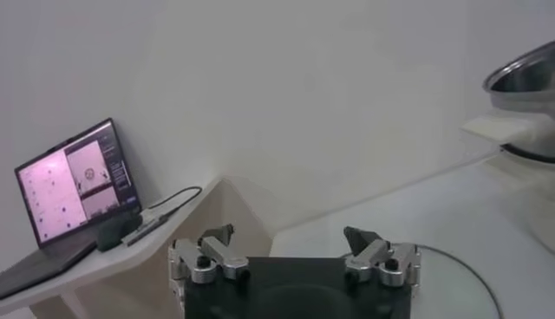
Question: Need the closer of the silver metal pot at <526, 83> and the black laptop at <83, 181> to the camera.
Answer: The silver metal pot

